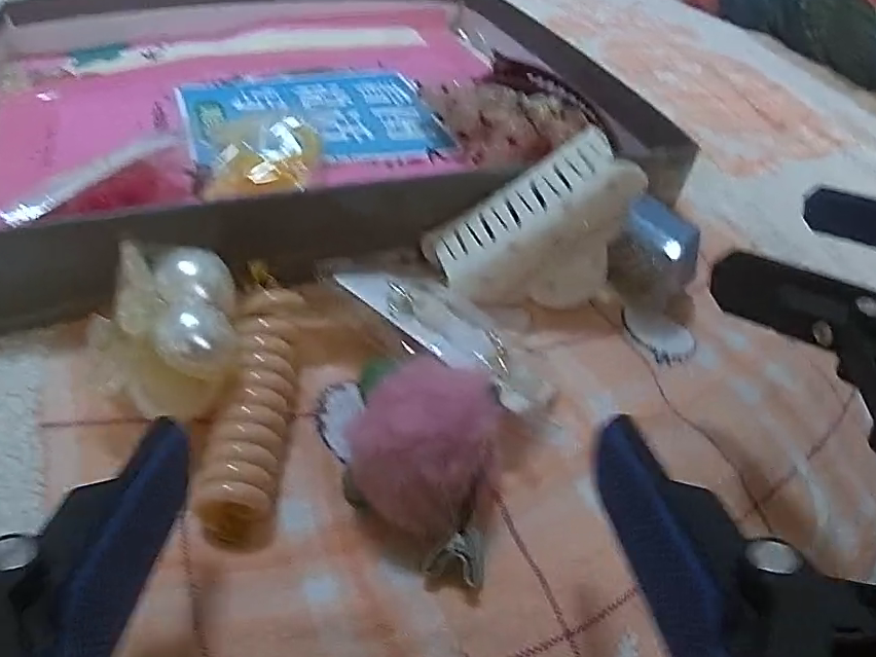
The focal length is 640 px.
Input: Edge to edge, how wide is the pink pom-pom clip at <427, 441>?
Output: 3.2 cm
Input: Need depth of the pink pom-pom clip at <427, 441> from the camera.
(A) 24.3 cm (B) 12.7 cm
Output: B
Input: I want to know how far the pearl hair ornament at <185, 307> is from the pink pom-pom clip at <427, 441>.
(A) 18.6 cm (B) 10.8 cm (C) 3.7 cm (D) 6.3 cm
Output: D
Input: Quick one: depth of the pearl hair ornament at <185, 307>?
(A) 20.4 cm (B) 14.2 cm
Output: B
